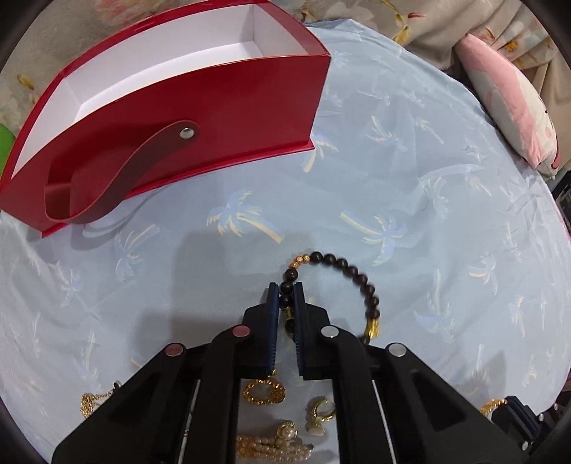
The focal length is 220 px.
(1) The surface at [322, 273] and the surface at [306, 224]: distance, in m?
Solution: Approximately 0.036m.
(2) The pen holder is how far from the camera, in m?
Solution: This photo doesn't show any pen holder.
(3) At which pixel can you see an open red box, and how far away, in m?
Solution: [221, 96], 0.110m
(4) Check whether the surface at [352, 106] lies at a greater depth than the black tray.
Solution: There isn't a black tray in this view.
